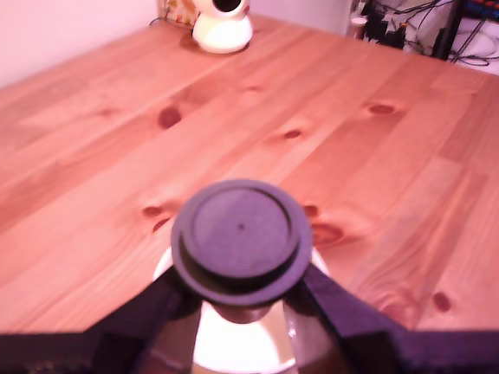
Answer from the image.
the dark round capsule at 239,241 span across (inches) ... 1.4
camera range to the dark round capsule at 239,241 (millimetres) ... 93
